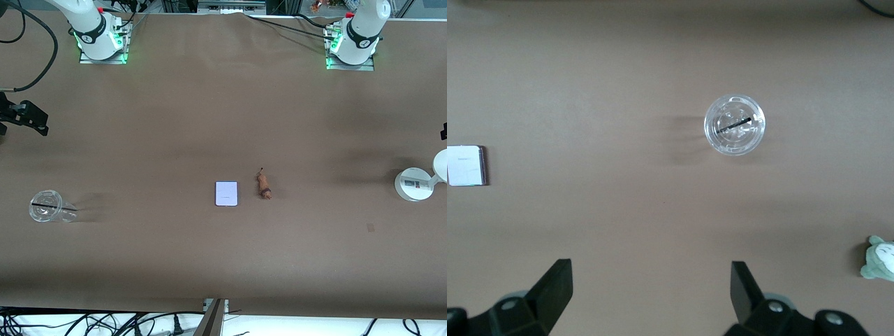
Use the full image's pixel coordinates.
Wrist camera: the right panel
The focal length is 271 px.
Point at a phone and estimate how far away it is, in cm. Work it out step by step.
Position in the image: (465, 165)
Edges: (466, 145), (466, 186)
Size in the image = 186 − 145 = 41 px
Actual size ≈ 8.5 cm
Distance = focal length × actual size ÷ size in the image = 271 × 8.5 ÷ 41 = 56.2 cm
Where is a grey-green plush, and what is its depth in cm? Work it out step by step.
Position in the image: (878, 259)
Edges: (876, 278), (881, 237)
Size in the image = √((881 − 876)² + (278 − 237)²) = 41 px
Actual size ≈ 8.4 cm
Distance = focal length × actual size ÷ size in the image = 271 × 8.4 ÷ 41 = 55.5 cm
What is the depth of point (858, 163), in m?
0.578
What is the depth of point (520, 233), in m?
0.601
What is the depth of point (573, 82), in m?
0.570
